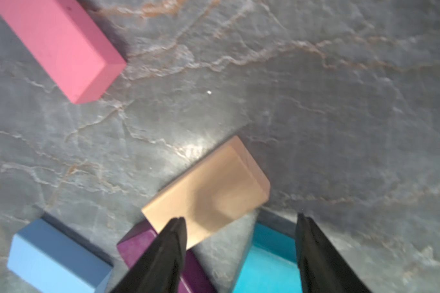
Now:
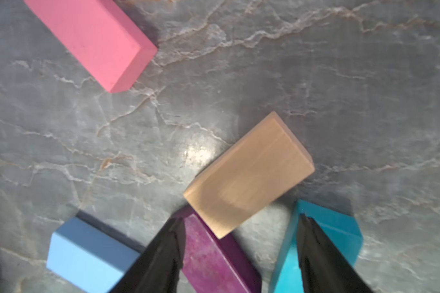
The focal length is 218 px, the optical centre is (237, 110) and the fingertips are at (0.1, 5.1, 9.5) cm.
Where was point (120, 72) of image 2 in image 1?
[85, 85]
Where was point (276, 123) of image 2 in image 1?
[238, 147]
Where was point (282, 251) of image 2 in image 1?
[238, 270]
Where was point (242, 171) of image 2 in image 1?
[203, 190]
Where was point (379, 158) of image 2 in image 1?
[335, 191]
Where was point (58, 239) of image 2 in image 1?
[19, 240]
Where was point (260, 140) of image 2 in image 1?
[222, 162]
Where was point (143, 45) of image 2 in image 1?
[108, 61]
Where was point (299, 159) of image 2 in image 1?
[258, 184]
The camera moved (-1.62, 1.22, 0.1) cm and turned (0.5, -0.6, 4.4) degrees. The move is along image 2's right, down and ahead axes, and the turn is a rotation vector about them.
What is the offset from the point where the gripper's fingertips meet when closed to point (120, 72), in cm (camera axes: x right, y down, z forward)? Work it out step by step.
Match in image 1: (85, 85)
Lens distortion: small
With the camera's turn undone = (85, 85) rotated by (-0.5, 0.6, -4.4) degrees = (87, 99)
Parallax in x = 87 − 120 = -33 px
Pixels from centre = 87 − 237 = -150 px
Depth = (focal length × move right − pixels from centre × move ahead) ÷ parallax = (218 × (-1.62) − (-150) × 0.1) ÷ (-33) = (-353.16 − (-15)) ÷ (-33) = -338.16 ÷ (-33) = 10.2 cm
Right of the camera = (x − centre x) × depth ÷ focal length = (120 − 237) × 10.2 ÷ 218 = -5.5 cm
Down from the camera = (y − centre y) × depth ÷ focal length = (72 − 110) × 10.2 ÷ 218 = -1.8 cm
Offset = (right, down, depth) − fingertips = (-5.5, -1.8, 10.2) − (0.1, 5.1, 9.5) = (-5.6, -6.9, 0.7) cm
Between the fingers? no
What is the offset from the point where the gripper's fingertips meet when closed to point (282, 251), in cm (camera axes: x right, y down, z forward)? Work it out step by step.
Match in image 1: (238, 270)
Lens distortion: small
With the camera's turn undone = (238, 270) rotated by (-0.5, 0.6, -4.4) degrees = (253, 272)
Parallax in x = 253 − 282 = -29 px
Pixels from centre = 253 − 237 = 16 px
Depth = (focal length × move right − pixels from centre × move ahead) ÷ parallax = (218 × (-1.62) − 16 × 0.1) ÷ (-29) = (-353.16 − 1.6) ÷ (-29) = -354.76 ÷ (-29) = 12.2 cm
Right of the camera ≈ 2.5 cm
Down from the camera ≈ 7.4 cm
Offset = (right, down, depth) − fingertips = (2.5, 7.4, 12.2) − (0.1, 5.1, 9.5) = (2.4, 2.3, 2.7) cm
Between the fingers? no
